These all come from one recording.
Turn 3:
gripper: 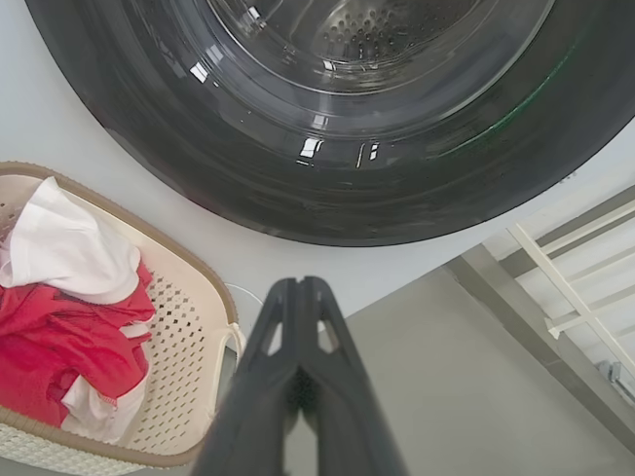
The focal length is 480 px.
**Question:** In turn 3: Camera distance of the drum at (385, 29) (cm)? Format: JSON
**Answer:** {"result_cm": 43}

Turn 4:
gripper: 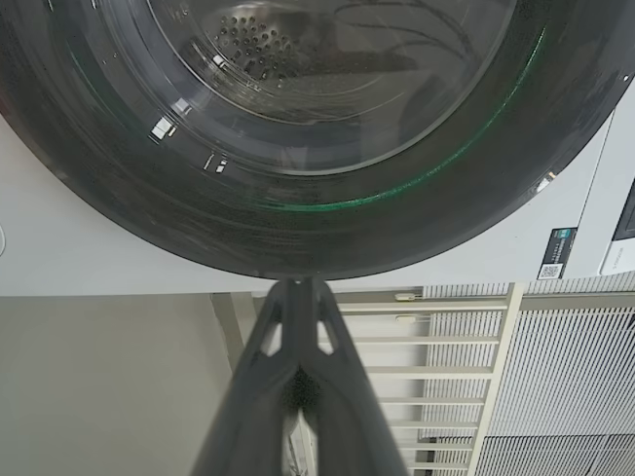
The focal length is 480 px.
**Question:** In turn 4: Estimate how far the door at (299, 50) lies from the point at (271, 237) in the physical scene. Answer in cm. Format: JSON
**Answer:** {"result_cm": 18}

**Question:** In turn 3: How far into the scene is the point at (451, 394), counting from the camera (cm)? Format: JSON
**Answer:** {"result_cm": 128}

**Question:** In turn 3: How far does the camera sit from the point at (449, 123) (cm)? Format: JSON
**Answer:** {"result_cm": 45}

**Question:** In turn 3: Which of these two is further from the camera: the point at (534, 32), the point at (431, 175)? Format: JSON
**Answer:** {"result": "point at (431, 175)"}

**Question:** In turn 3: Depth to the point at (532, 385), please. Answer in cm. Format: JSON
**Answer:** {"result_cm": 182}

